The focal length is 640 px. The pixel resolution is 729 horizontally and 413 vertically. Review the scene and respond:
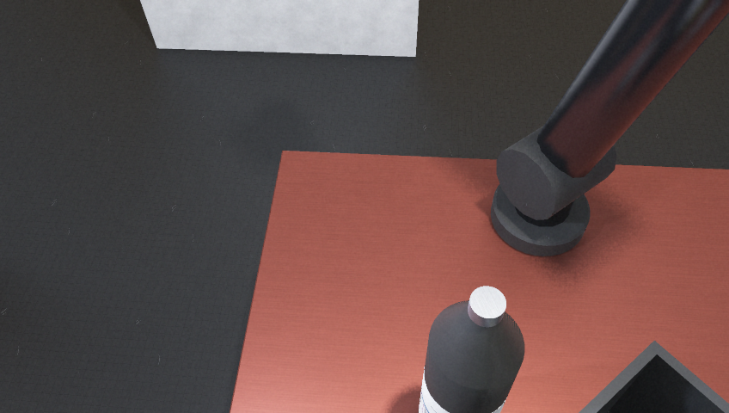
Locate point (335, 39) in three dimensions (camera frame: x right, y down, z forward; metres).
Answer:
(-0.093, -0.537, 2.043)

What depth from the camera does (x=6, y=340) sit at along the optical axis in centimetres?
150.8

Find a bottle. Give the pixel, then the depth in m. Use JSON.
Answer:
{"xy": [472, 356], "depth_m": 0.547}

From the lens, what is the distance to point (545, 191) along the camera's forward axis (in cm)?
80.3

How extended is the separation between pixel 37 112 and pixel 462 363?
6.029 ft

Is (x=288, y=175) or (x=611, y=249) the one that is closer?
(x=611, y=249)

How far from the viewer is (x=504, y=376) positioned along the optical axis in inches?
22.03

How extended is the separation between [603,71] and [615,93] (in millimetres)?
26

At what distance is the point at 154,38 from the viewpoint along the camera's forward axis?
209.6cm

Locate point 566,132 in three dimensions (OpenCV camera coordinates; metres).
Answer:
(0.236, -0.087, 0.740)

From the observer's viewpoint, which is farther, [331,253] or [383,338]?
[331,253]

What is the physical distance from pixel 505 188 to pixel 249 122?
1.198 metres

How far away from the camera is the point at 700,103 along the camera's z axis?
6.324ft

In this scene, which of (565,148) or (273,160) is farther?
(273,160)

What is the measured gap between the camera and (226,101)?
1.975 meters

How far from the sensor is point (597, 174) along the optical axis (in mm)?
826

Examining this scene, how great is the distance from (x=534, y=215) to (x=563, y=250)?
3.68 inches

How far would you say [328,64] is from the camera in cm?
207.0
